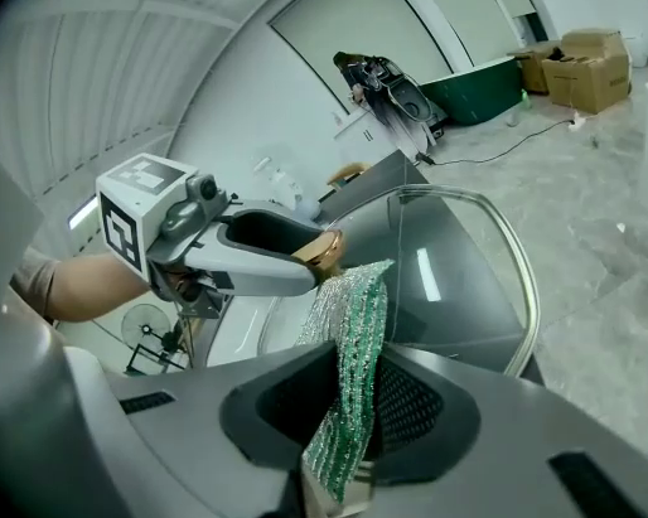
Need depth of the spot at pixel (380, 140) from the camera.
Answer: Close to 1.91 m.
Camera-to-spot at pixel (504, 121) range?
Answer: Looks like 1.11 m.
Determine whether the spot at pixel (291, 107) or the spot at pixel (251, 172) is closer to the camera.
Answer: The spot at pixel (291, 107), it seems.
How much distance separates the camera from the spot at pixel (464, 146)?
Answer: The spot at pixel (464, 146) sits about 1.38 m away.
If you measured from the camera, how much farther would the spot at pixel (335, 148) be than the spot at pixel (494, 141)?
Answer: 1.39 m behind.
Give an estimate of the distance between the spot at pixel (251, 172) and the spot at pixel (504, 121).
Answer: They're about 3.50 m apart.
